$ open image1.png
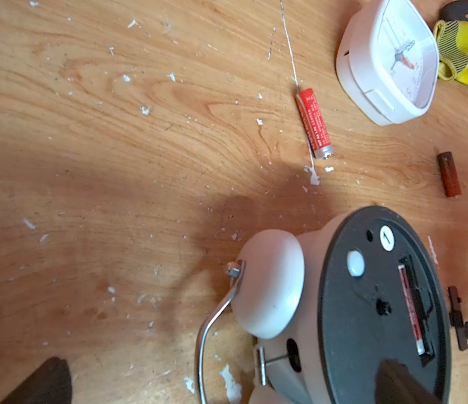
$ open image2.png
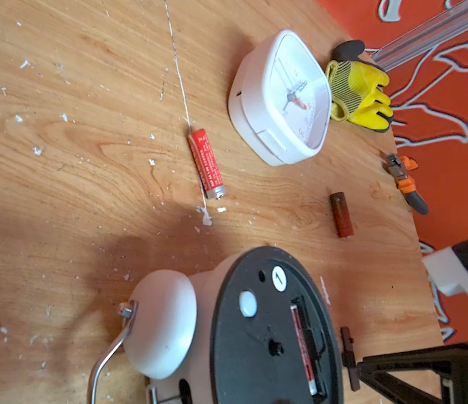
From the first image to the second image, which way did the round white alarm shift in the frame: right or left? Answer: Left.
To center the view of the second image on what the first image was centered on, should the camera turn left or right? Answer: Left.
